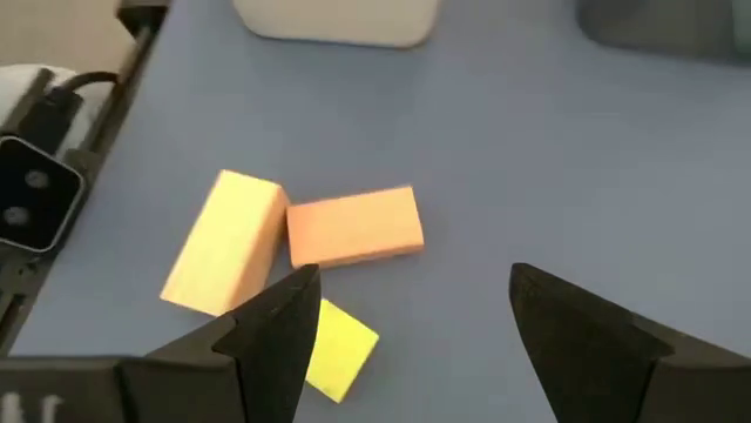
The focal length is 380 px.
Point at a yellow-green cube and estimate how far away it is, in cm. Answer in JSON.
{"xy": [345, 338], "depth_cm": 15.4}
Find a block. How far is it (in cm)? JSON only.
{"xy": [223, 264], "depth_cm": 15.2}
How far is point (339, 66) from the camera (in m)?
0.225
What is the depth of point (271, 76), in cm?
22.4
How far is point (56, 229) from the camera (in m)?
0.180
